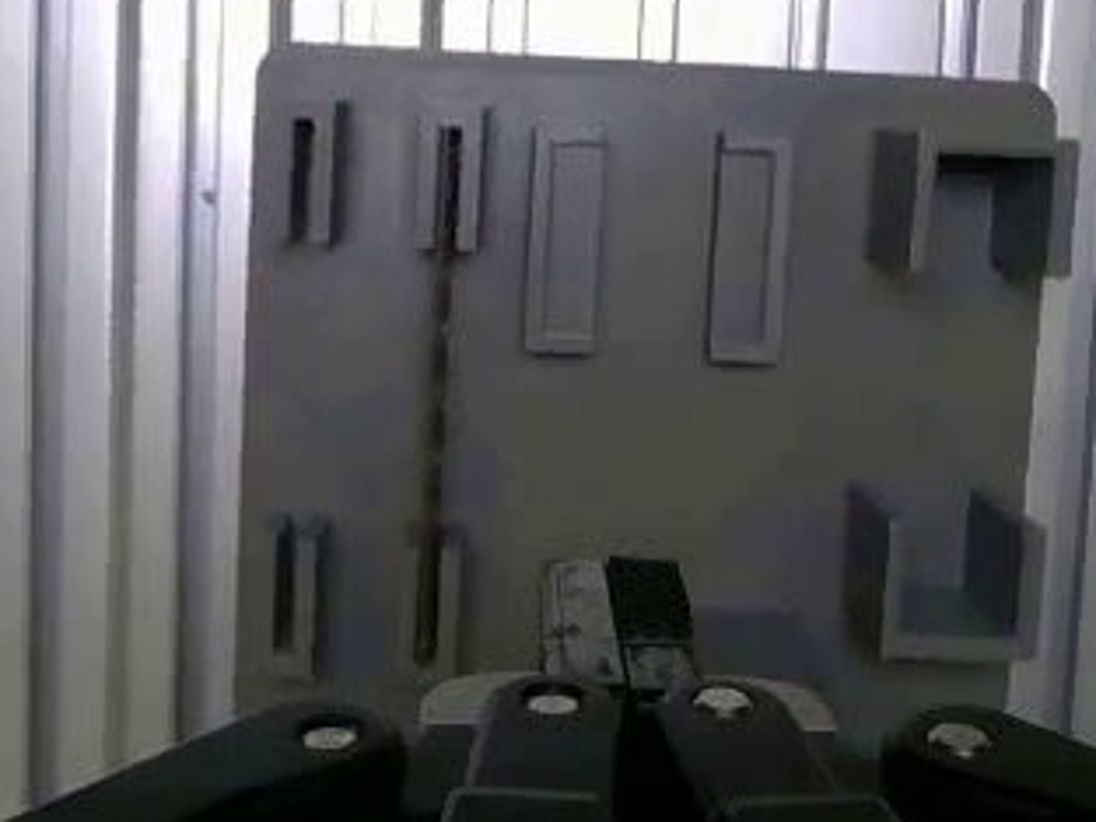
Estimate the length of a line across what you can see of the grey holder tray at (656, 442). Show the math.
True span: about 20.6 cm
Opposite edges: (245, 370), (1031, 418)
Apparent span = sqrt((1031 - 245)^2 + (418 - 370)^2) = 787 px
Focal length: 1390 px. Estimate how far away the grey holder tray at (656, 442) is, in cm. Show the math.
Depth = focal length * true span / apparent span = 1390 * 20.6 / 787 = 36.4 cm
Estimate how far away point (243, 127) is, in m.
0.363
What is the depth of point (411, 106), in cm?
35.3
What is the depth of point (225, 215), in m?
0.365
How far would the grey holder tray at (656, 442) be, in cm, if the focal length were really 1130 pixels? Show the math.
Depth = focal length * true span / apparent span = 1130 * 20.6 / 787 = 29.6 cm
